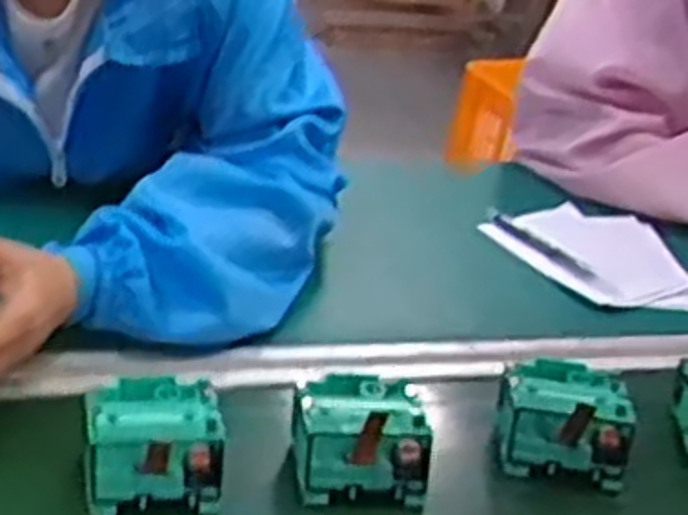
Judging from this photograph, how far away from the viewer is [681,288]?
919 millimetres

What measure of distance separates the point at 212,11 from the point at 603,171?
1.219 feet

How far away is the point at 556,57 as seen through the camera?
3.428 ft

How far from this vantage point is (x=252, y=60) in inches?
33.49

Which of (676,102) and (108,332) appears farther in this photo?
(676,102)

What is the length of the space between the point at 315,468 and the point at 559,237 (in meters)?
0.358

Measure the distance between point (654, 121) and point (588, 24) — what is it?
0.338ft

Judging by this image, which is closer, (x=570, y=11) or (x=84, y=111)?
(x=84, y=111)

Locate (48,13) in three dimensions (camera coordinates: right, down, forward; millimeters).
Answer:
(-205, -169, 829)

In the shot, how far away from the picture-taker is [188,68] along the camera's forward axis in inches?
33.33

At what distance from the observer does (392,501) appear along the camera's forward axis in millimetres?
676

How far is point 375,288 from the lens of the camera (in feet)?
2.889

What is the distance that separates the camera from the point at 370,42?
2.920m

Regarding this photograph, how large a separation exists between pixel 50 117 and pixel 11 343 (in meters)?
0.250

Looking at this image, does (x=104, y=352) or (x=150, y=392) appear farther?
(x=104, y=352)

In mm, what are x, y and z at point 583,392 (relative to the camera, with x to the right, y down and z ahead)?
(142, 81, 732)

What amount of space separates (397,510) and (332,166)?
0.270 meters

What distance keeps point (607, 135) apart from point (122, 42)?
0.430 metres

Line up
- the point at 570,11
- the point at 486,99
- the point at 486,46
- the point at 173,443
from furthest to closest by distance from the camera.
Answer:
the point at 486,46 → the point at 486,99 → the point at 570,11 → the point at 173,443

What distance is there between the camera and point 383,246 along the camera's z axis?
2.887ft

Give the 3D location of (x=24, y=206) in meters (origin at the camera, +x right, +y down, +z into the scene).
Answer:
(-0.252, -0.040, 0.939)

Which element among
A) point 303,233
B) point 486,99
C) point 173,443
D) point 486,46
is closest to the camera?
point 173,443

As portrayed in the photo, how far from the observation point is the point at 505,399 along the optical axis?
0.722m
